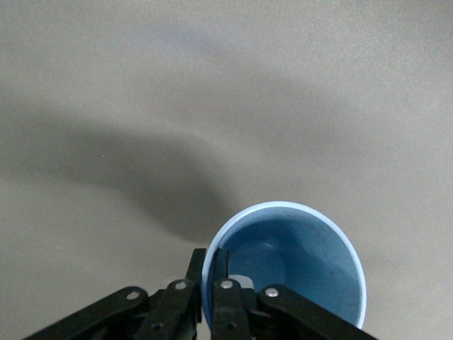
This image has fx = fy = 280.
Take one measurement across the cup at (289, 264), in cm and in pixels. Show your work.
Actual size ≈ 8.0 cm
Edges: (204, 264), (360, 264)
Size in pixels = 360 - 204 = 156 px
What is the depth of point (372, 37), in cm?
19.2
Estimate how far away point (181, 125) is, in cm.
21.5
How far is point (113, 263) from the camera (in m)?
0.304
